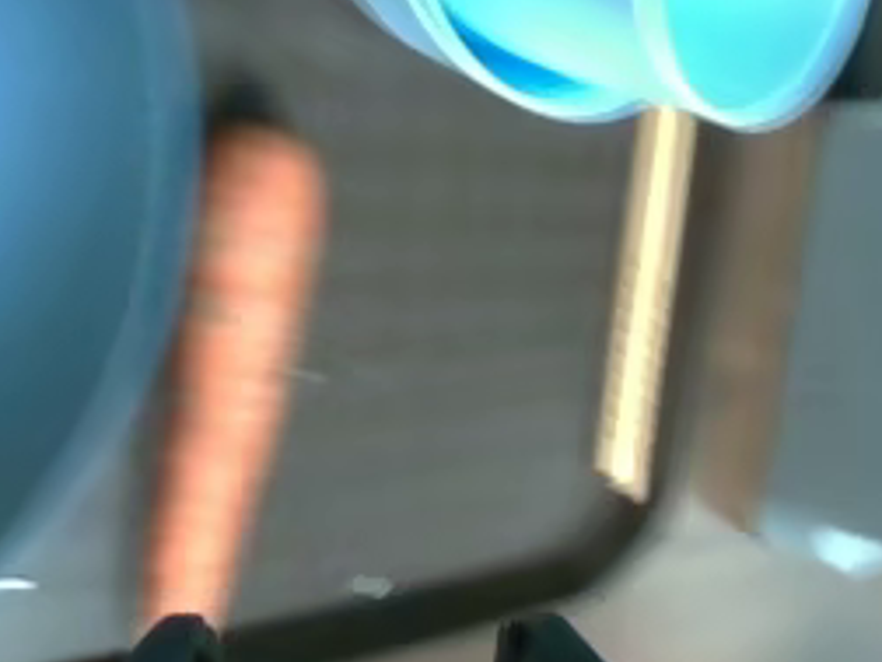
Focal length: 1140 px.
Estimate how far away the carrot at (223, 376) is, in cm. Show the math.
Physical size ≈ 2.5 cm
Endpoints: (177, 369), (284, 386)
Apparent size = √((284 − 177)² + (386 − 369)²) = 108 px
Depth = focal length × physical size / apparent size = 1140 × 2.5 / 108 = 26.4 cm
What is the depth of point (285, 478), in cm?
29.9
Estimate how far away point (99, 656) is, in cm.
27.6
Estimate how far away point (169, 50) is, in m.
0.207
